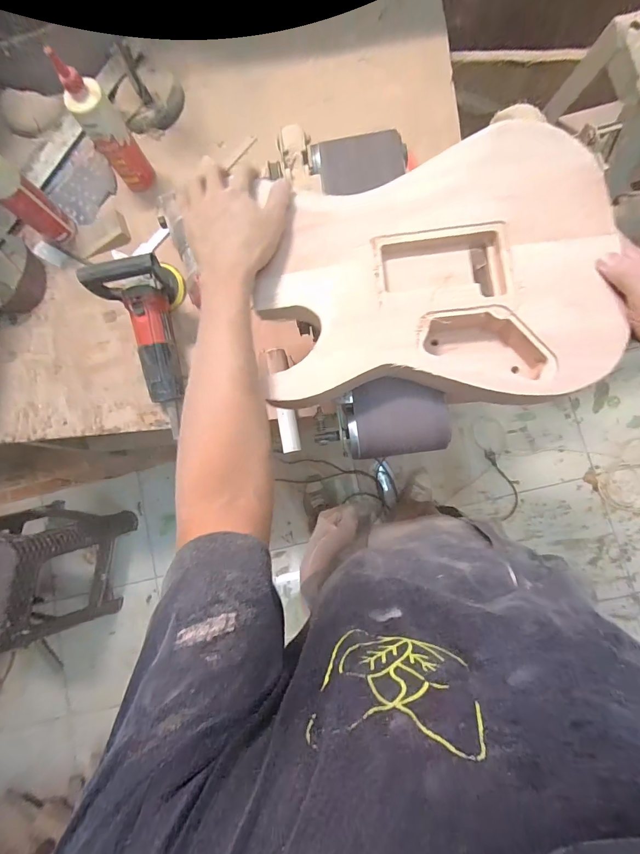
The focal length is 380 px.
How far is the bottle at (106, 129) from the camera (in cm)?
68.7
